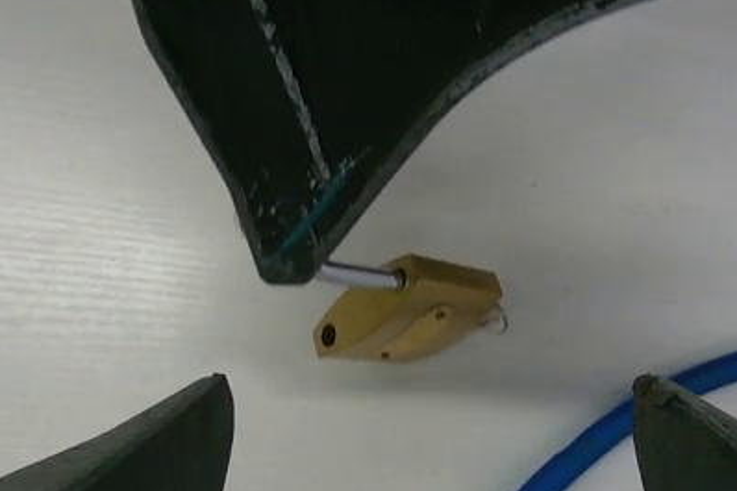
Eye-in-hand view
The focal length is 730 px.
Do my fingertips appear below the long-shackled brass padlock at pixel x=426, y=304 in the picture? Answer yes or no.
yes
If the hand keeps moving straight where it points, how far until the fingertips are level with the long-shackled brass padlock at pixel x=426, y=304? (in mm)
54 mm
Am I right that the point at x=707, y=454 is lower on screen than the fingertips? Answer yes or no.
yes
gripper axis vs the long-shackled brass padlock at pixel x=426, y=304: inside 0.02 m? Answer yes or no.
no
